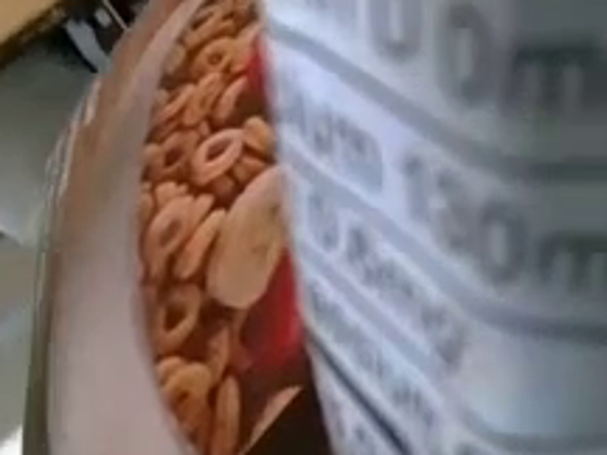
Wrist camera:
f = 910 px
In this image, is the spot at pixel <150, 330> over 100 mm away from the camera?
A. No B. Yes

B. Yes

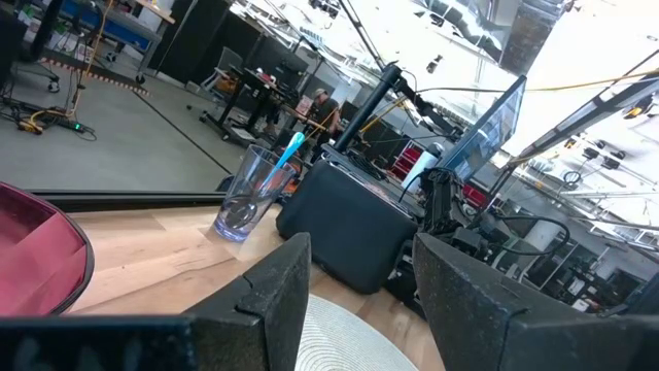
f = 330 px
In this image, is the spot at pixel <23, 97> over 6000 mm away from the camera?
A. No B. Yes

A. No

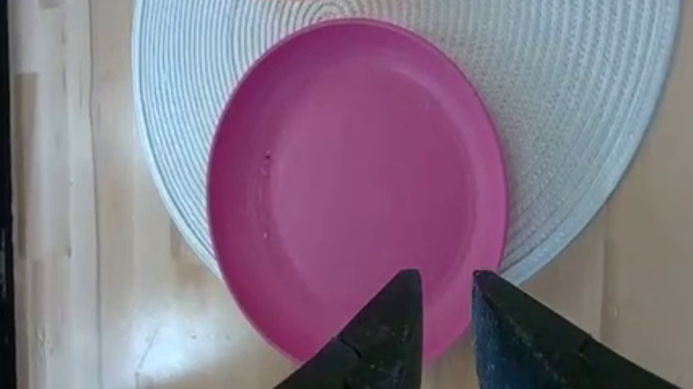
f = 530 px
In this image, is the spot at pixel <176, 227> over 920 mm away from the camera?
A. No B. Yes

A. No

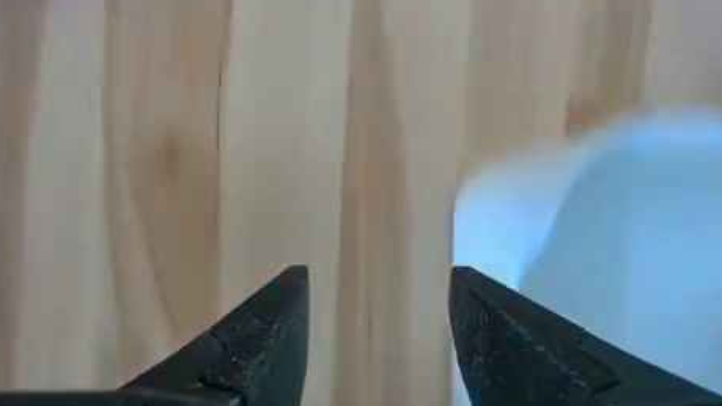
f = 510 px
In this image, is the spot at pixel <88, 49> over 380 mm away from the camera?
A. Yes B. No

B. No

